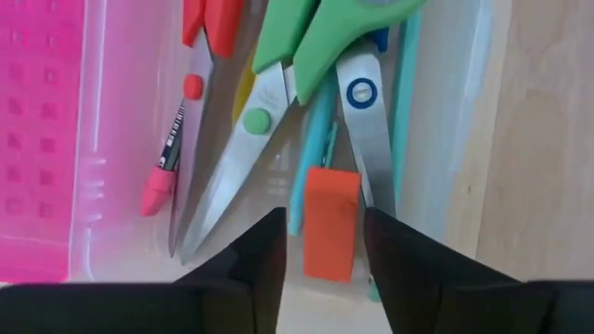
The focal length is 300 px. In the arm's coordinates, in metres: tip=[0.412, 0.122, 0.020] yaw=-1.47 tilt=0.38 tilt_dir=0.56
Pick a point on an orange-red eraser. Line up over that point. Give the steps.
Orange-red eraser: pixel (331, 223)
Where the gripper would land: (328, 219)
Offset right in the image ≈ 0.001 m
Offset up in the image ≈ -0.001 m
Image right, in the arm's axes = (cos(yaw), sin(yaw)) = (cos(-1.47), sin(-1.47)) = (0.101, -0.995)
Image up, in the arm's axes = (-sin(yaw), cos(yaw)) = (0.995, 0.101)
Move = offset right × image right + offset up × image up = 0.001 × (0.101, -0.995) + (-0.001) × (0.995, 0.101) = (-0.001, -0.001) m
Target = tip + move = (0.412, 0.122) + (-0.001, -0.001) = (0.411, 0.121) m
Distance to move = √((-0.001)² + (-0.001)²) = 0.001 m
Lined up to begin with (within 0.02 m)? 0.001 < 0.02, so yes
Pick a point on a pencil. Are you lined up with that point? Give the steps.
Pencil: pixel (166, 158)
Where the gripper would land: (328, 219)
Offset right in the image ≈ -0.071 m
Offset up in the image ≈ 0.024 m
Image right, in the arm's axes = (cos(yaw), sin(yaw)) = (cos(-1.47), sin(-1.47)) = (0.101, -0.995)
Image up, in the arm's axes = (-sin(yaw), cos(yaw)) = (0.995, 0.101)
Move = offset right × image right + offset up × image up = -0.071 × (0.101, -0.995) + 0.024 × (0.995, 0.101) = (0.017, 0.073) m
Target = tip + move = (0.412, 0.122) + (0.017, 0.073) = (0.429, 0.195) m
Distance to move = √(0.017² + 0.073²) = 0.075 m
Lined up (within 0.02 m)? 0.075 ≥ 0.02, so no
